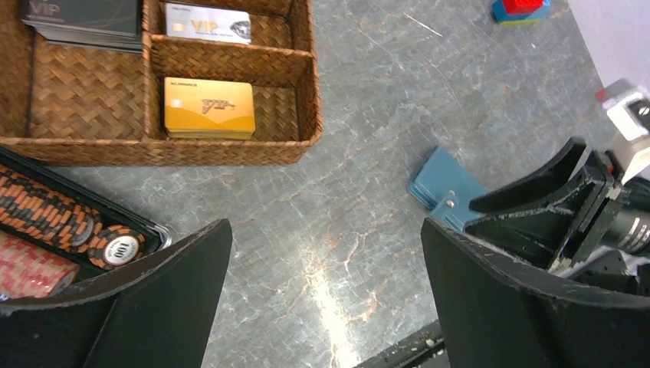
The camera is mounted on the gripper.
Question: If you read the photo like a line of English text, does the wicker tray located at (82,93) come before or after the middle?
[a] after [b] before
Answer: [b]

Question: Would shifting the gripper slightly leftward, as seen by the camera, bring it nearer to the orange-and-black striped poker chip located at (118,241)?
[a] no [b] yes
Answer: [b]

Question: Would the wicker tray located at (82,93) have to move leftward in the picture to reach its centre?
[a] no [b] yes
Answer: [a]

